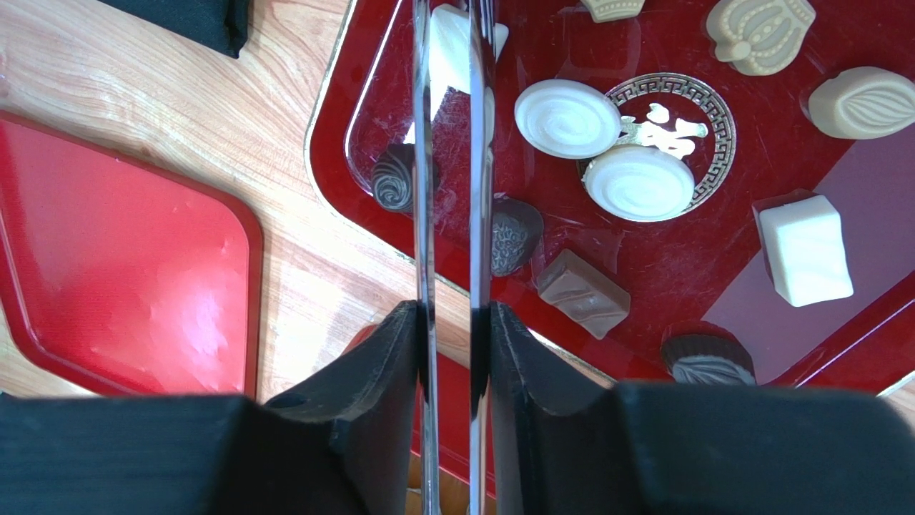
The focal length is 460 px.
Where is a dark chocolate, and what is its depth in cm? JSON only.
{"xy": [392, 170], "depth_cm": 18.5}
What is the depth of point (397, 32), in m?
0.176
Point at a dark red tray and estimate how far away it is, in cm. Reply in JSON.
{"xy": [684, 262], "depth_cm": 18.6}
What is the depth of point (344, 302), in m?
0.244
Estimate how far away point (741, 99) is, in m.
0.157
